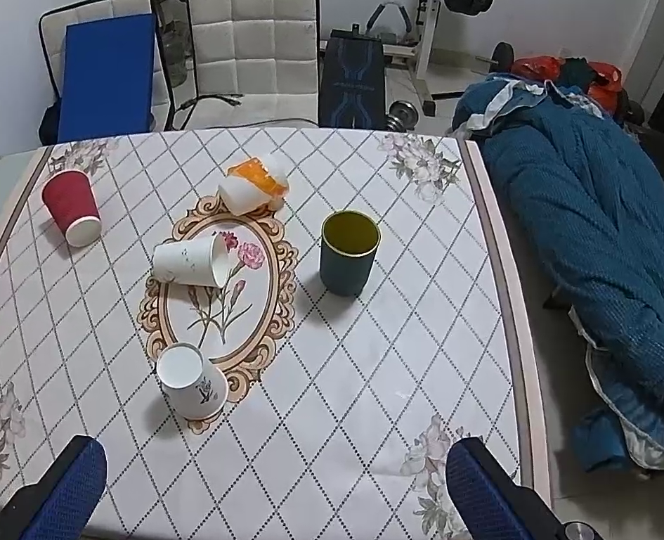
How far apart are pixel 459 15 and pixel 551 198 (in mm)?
1503

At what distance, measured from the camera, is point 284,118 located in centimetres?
131.7

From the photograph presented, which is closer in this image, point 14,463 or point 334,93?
point 14,463

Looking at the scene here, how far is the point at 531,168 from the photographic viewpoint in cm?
145.6

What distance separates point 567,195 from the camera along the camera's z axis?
131.9 cm

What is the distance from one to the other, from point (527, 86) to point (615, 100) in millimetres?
931

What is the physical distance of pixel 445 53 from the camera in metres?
2.418

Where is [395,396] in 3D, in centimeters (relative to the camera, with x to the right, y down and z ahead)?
(8.2, 15.7, 52.9)

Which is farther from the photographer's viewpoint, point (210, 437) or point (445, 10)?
point (445, 10)

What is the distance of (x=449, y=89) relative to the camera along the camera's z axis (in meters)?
2.309

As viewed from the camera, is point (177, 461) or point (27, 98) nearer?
point (177, 461)

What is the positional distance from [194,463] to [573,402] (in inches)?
52.92

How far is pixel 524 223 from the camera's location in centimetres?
142.9

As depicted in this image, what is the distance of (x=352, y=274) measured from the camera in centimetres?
55.1

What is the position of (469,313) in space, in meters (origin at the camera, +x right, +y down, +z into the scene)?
(0.200, 0.059, 0.607)

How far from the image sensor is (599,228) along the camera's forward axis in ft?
4.007

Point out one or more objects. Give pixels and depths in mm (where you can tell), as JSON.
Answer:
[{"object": "white cup", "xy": [192, 381], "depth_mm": 426}, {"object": "orange-and-white cup", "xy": [255, 184], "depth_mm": 627}, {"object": "dark teal cup", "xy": [350, 253]}, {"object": "red paper cup", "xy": [71, 205], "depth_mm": 583}, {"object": "blue coat", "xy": [622, 278], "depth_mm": 1077}, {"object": "table", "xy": [348, 474], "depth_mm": 467}]

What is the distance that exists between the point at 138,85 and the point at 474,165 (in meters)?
0.969
